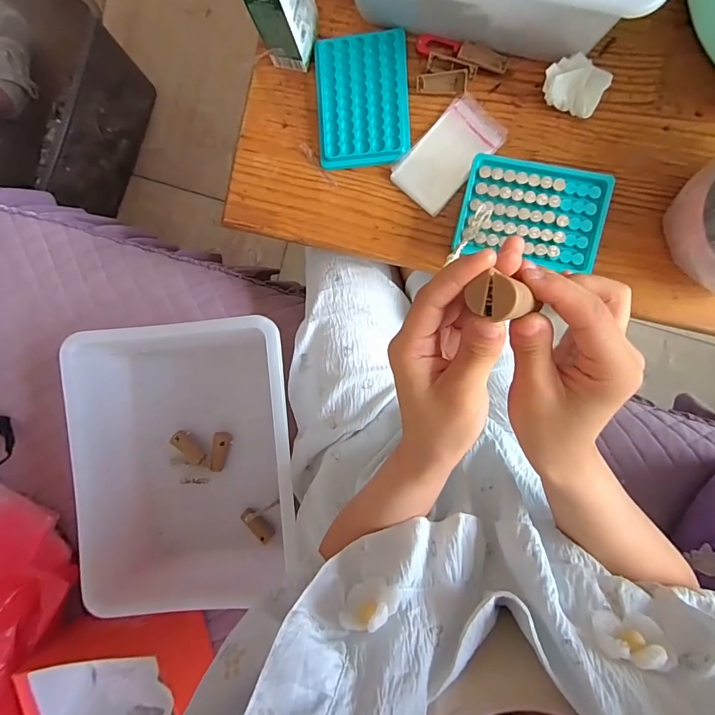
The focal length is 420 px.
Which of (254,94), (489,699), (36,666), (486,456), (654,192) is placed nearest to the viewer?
(489,699)

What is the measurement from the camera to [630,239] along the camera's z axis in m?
0.422

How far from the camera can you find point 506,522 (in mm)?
303

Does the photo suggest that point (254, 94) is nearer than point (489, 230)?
No

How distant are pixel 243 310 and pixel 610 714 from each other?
52.9cm

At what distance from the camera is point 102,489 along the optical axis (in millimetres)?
506

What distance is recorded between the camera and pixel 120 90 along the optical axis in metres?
1.007

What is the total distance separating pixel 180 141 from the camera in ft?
3.453

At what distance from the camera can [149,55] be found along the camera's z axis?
1.026 meters

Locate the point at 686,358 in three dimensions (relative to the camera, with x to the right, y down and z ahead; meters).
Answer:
(0.721, 0.002, 0.918)

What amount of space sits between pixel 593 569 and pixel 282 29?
20.44 inches

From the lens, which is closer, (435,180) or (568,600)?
(568,600)

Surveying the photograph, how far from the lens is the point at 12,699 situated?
0.506 metres

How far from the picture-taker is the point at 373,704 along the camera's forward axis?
22.1 cm

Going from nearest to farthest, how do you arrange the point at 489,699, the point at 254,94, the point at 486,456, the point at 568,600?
1. the point at 489,699
2. the point at 568,600
3. the point at 486,456
4. the point at 254,94

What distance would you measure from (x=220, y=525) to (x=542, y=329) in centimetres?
60.6

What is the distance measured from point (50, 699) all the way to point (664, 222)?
35.00 inches

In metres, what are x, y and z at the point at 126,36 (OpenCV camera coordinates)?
(-0.546, -0.761, 0.991)

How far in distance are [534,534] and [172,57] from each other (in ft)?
4.321

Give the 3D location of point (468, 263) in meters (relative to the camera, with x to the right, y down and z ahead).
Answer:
(0.050, -0.043, 0.189)

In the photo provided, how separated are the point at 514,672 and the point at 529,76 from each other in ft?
1.671

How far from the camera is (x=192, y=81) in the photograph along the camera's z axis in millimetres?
1015

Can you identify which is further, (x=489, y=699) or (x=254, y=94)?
(x=254, y=94)
